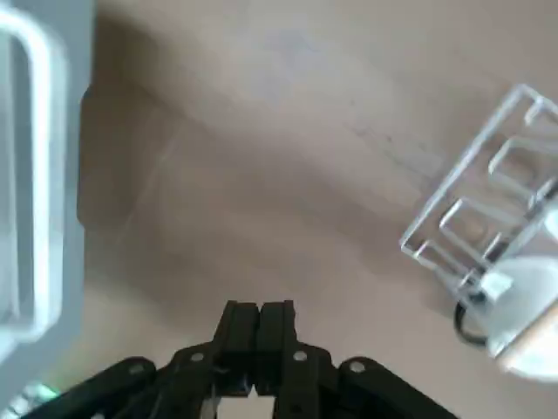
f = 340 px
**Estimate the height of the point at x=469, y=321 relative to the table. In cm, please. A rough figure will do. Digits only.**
7

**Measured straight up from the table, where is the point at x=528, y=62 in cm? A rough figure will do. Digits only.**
0

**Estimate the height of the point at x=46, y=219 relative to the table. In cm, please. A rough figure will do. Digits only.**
26

